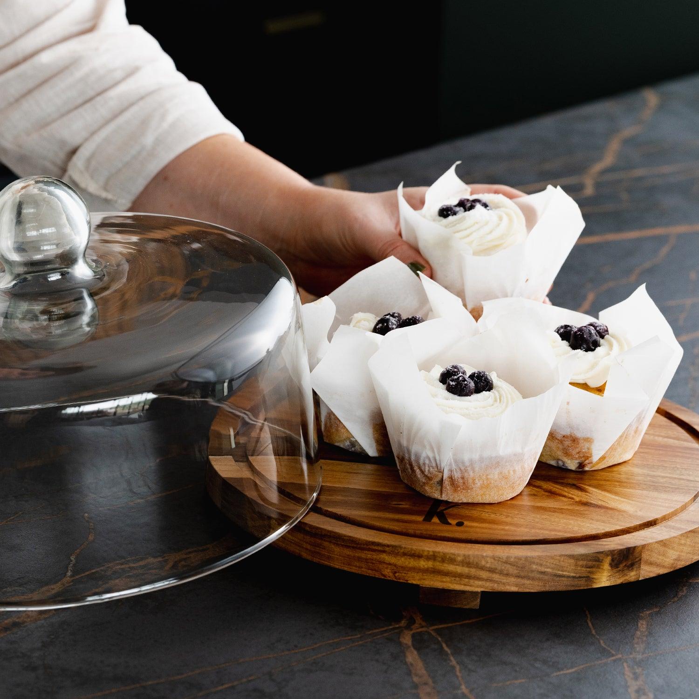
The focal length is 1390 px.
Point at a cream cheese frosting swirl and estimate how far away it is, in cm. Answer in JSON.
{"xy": [474, 401], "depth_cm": 71.9}
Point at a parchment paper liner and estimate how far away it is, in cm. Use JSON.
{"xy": [460, 437], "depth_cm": 70.1}
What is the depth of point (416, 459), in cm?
71.8
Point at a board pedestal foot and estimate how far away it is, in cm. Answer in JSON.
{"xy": [450, 598], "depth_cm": 66.5}
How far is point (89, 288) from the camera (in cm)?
65.6
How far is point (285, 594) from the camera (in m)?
0.671
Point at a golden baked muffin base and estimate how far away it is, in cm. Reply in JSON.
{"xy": [468, 477], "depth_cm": 71.0}
